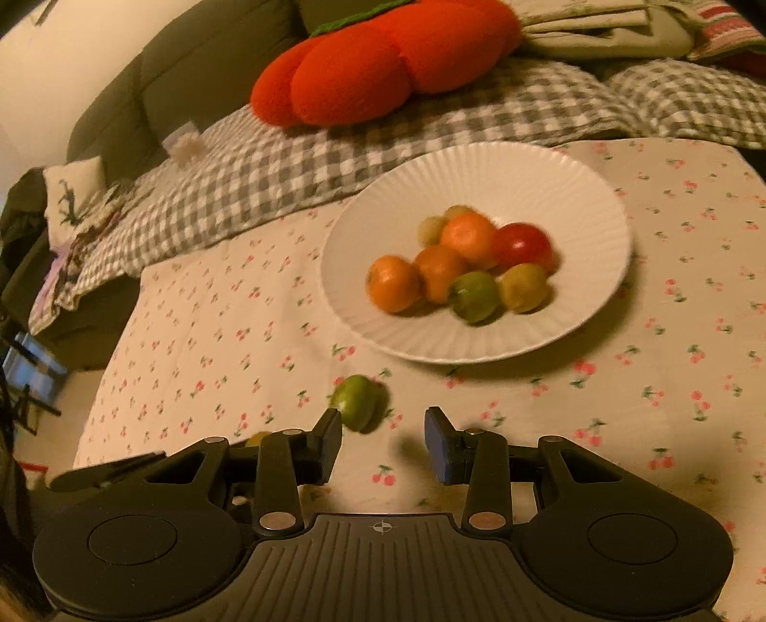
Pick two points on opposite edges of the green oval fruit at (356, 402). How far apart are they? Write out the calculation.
Physical span ≈ 2.6 cm
Endpoints: (339, 385), (371, 417)
Span in the image = √((371 - 339)² + (417 - 385)²) = 45 px
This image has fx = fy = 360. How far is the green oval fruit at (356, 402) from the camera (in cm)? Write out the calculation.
Distance from the camera = focal length · physical span / span in the image = 360 · 2.6 / 45 = 20.8 cm
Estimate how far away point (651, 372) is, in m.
0.157
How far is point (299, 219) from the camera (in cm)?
37.2
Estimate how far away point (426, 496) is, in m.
0.173
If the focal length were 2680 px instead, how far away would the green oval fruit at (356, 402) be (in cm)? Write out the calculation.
Distance from the camera = focal length · physical span / span in the image = 2680 · 2.6 / 45 = 154.8 cm
